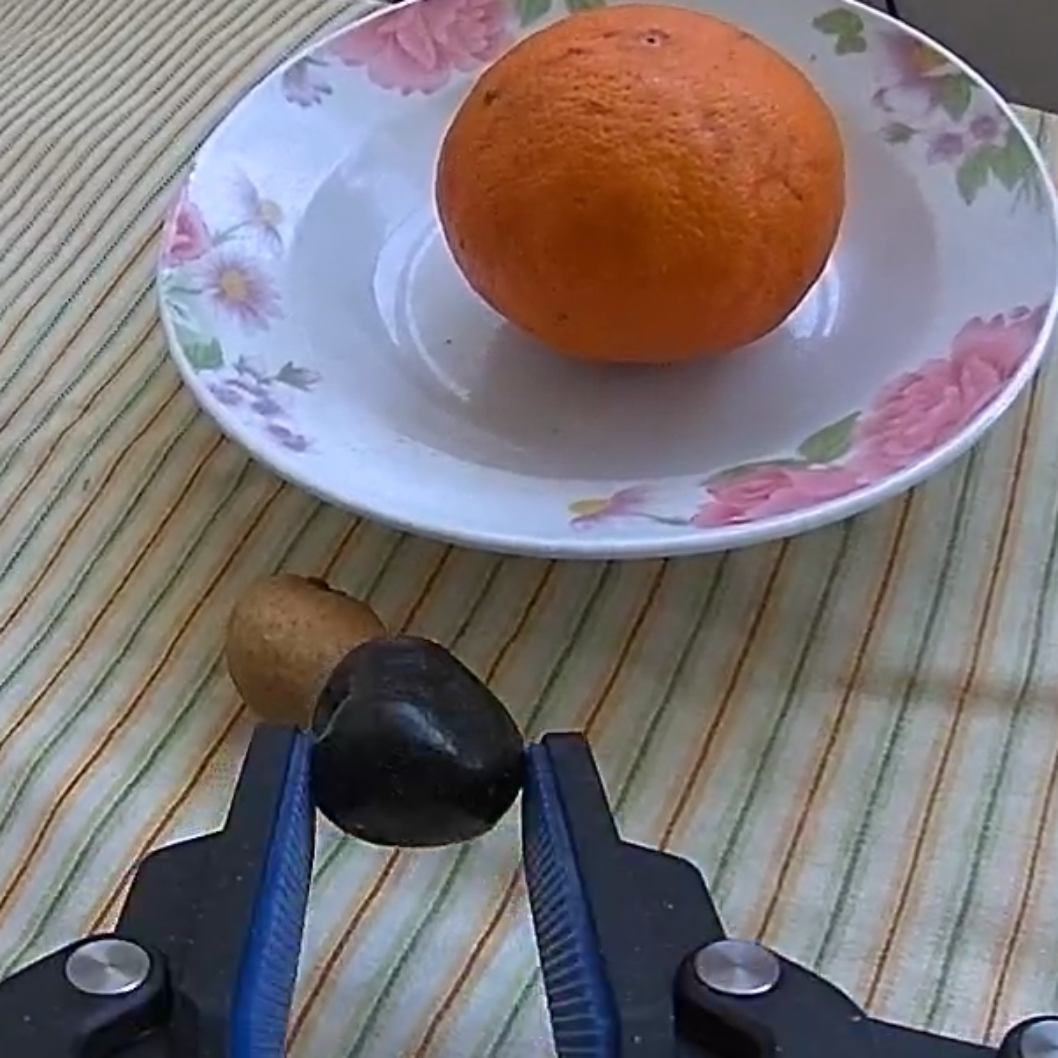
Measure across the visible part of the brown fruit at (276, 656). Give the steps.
Actual size ≈ 2.2 cm
Endpoints: (243, 696), (333, 588)
Apparent size = √((333 − 243)² + (696 − 588)²) = 141 px
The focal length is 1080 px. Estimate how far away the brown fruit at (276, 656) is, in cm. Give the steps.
Distance from the camera = focal length × actual size / apparent size = 1080 × 2.2 / 141 = 16.9 cm
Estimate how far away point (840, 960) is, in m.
0.14
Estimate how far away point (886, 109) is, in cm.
21.2
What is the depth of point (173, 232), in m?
0.21
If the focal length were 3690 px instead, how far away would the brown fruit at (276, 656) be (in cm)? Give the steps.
Distance from the camera = focal length × actual size / apparent size = 3690 × 2.2 / 141 = 57.6 cm
